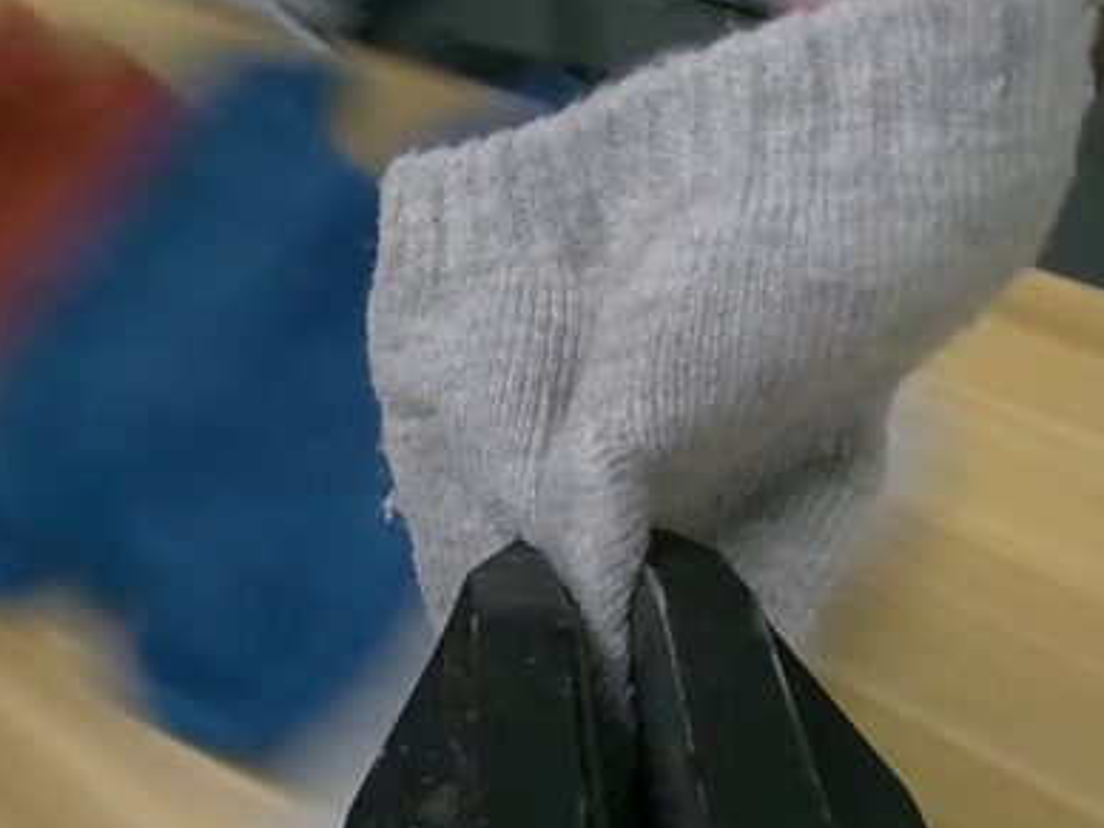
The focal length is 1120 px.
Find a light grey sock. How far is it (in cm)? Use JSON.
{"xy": [655, 300], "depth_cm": 9.1}
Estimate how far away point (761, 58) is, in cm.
9.1
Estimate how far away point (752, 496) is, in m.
0.102
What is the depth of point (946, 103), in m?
0.081
